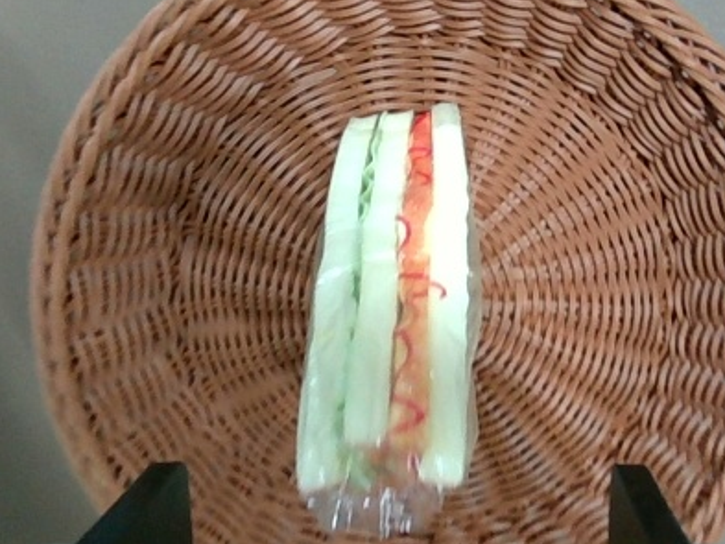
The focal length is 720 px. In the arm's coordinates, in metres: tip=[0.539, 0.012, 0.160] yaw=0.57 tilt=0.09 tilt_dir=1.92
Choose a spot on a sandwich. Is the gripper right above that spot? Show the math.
Sandwich: at (393, 319)
Spot straight below the gripper: (413, 413)
Error right in the picture ~ -0.007 m
Error up in the picture ~ 0.025 m
Picture right, in the arm's axes = (cos(yaw), sin(yaw)) = (cos(0.57), sin(0.57)) = (0.842, 0.540)
Picture up, in the arm's axes = (-sin(yaw), cos(yaw)) = (-0.540, 0.842)
Move = error right * picture right + error up * picture up = -0.007 * (0.842, 0.540) + 0.025 * (-0.540, 0.842) = (-0.019, 0.017) m
Goal = tip + move = (0.539, 0.012) + (-0.019, 0.017) = (0.520, 0.029) m
Distance to move = sqrt((-0.019)**2 + 0.017**2) = 0.025 m
Lined up (within 0.02 m)? 0.025 >= 0.02, so no
